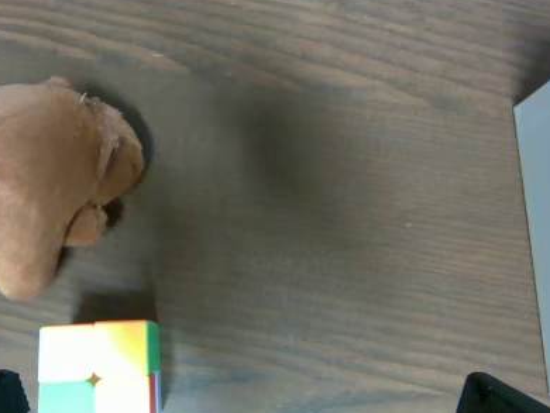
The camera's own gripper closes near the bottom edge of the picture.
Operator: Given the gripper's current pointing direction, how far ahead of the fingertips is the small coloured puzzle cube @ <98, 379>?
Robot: about 8.5 centimeters
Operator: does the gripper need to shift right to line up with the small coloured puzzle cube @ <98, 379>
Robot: no
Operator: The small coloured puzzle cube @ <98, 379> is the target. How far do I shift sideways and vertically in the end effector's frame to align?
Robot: 6.1 centimeters left / 7.7 centimeters down
